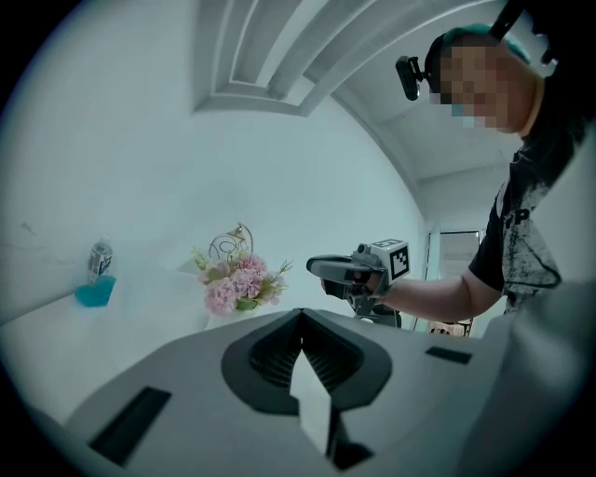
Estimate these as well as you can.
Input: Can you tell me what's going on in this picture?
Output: A person wearing a head-mounted camera holds a gripper device near a white surface with a bunch of flowers, a bottle and a blue item on it.
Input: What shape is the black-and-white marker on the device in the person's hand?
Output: Roughly square
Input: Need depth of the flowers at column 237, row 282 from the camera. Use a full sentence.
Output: The z-distance from the camera to the flowers at column 237, row 282 is 158 mm.
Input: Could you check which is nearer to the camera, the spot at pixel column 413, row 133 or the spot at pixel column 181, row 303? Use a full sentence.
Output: When the spot at pixel column 413, row 133 and the spot at pixel column 181, row 303 are compared by distance to the camera, the closer is the spot at pixel column 181, row 303.
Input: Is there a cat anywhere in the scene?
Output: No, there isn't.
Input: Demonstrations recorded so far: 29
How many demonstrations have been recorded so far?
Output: So far, 29 demonstrations have been recorded.
